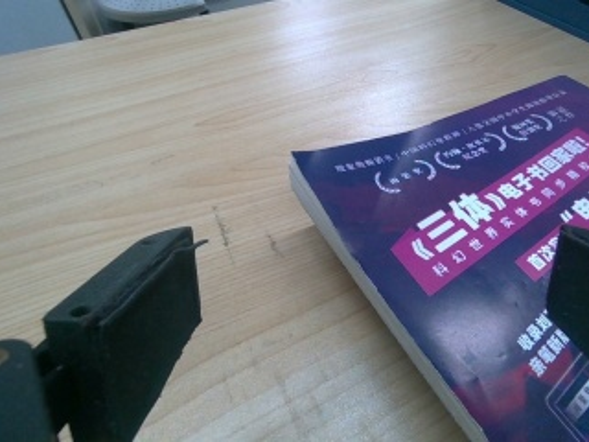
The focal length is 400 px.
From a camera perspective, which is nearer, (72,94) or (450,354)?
(450,354)

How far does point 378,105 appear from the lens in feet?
0.894

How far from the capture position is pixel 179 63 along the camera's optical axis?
333mm

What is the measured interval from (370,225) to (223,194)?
0.099m

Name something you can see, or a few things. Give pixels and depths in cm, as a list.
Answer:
- purple cover (492, 212): 15.7 cm

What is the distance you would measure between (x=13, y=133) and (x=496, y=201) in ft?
0.981

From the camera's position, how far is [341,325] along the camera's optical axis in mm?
166

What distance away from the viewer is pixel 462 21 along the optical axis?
354 mm

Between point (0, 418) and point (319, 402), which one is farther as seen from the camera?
point (319, 402)

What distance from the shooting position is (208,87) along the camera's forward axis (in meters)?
0.305

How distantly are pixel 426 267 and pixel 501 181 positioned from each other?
62mm

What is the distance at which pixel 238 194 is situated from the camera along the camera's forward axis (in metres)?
0.224

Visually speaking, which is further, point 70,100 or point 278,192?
point 70,100

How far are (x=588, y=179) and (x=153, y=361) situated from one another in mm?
186

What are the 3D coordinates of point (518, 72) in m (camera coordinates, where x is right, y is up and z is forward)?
(0.170, 0.113, 0.290)

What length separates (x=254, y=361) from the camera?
159 millimetres

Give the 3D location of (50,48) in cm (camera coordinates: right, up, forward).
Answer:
(-21.1, 15.0, 36.5)

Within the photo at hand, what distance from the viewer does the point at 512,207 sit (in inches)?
6.23
